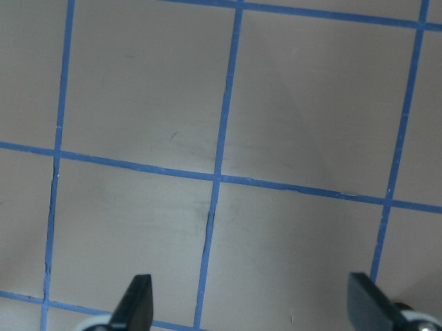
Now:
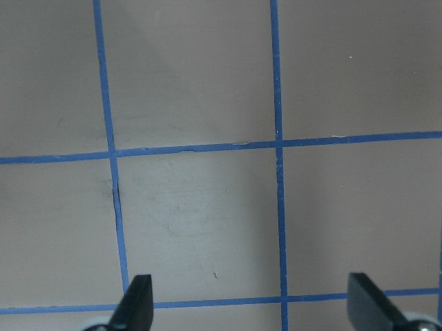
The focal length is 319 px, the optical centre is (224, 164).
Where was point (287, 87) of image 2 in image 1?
[409, 147]
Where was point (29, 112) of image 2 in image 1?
[145, 120]
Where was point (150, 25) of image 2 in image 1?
[285, 60]
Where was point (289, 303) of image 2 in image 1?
out of view
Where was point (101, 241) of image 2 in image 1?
[184, 260]
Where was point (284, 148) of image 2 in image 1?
[392, 208]
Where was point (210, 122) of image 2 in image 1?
[322, 166]
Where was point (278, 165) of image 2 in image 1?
[382, 224]
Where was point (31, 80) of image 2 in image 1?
[155, 90]
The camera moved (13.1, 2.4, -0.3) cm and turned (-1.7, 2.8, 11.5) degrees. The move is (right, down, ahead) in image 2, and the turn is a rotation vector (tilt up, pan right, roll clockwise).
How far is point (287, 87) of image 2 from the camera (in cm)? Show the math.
In image 1: (409, 147)
Lens distortion: small
With the camera's turn undone = (409, 147) rotated by (1.7, -2.8, -11.5) degrees = (382, 104)
Shift in x = 382 - 287 = 95 px
Pixels from centre = 382 - 224 = 158 px
Depth = (focal length · move right - pixels from centre · move ahead) / shift = (319 · 13.1 - 158 · (-0.3)) / 95 = (4178.9 - (-47.4)) / 95 = 4226.3 / 95 = 44.5 cm
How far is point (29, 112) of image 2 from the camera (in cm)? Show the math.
In image 1: (145, 120)
Lens distortion: small
With the camera's turn undone = (145, 120) rotated by (1.7, -2.8, -11.5) degrees = (120, 128)
Shift in x = 120 - 29 = 91 px
Pixels from centre = 120 - 224 = -104 px
Depth = (focal length · move right - pixels from centre · move ahead) / shift = (319 · 13.1 - (-104) · (-0.3)) / 91 = (4178.9 - 31.2) / 91 = 4147.7 / 91 = 45.6 cm
